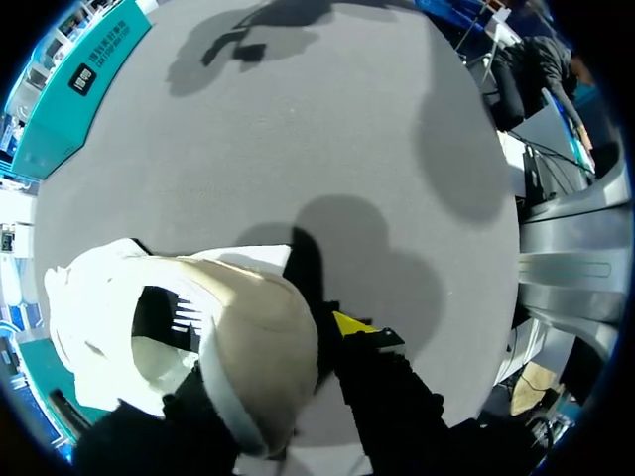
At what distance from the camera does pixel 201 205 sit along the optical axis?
15.4cm

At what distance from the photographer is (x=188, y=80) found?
0.533ft

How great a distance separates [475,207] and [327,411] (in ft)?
0.775

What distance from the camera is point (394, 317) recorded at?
0.149 metres

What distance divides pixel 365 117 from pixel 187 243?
0.186m

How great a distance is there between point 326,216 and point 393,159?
76mm

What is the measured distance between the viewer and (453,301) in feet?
0.492

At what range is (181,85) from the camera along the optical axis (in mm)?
162

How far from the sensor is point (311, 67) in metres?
0.163

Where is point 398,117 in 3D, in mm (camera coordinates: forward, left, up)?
(159, -81, 111)

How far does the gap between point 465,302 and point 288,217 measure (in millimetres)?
178

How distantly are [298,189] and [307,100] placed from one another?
0.087 metres

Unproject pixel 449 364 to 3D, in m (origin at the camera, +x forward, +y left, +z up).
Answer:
(0.146, -0.139, -0.126)

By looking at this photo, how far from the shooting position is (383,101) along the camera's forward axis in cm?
16.0

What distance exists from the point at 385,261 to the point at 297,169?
0.098 m

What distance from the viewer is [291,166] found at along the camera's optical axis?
15.6 centimetres

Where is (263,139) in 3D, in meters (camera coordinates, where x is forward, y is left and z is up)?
(0.157, 0.039, 0.081)

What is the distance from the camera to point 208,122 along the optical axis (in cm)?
15.8
